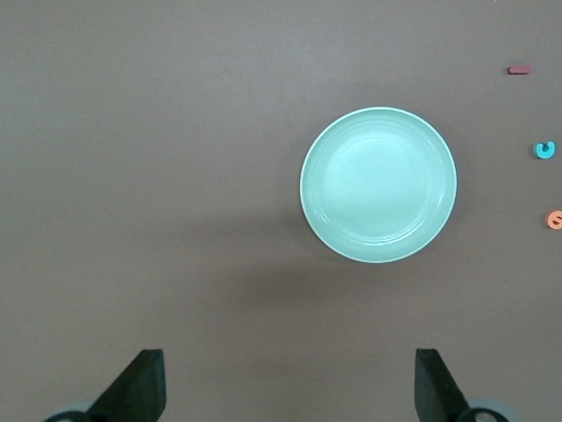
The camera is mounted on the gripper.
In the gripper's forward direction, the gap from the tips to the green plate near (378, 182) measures 0.394 m.
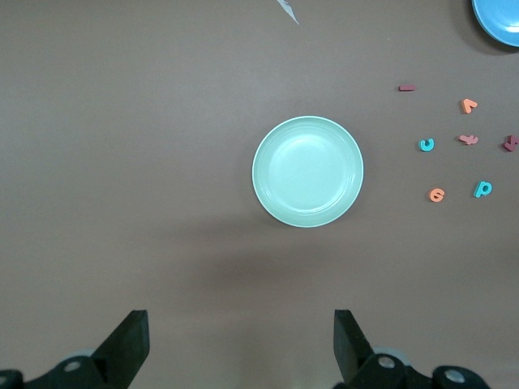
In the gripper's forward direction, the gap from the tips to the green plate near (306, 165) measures 0.419 m.
